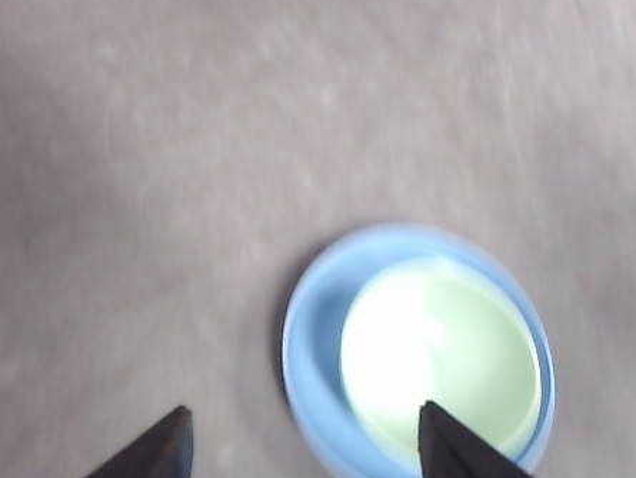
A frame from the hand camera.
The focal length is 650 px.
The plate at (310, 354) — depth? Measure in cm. That's 45.3 cm.
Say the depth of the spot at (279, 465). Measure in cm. About 42.3 cm.
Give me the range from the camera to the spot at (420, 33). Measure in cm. 61.3 cm from the camera.
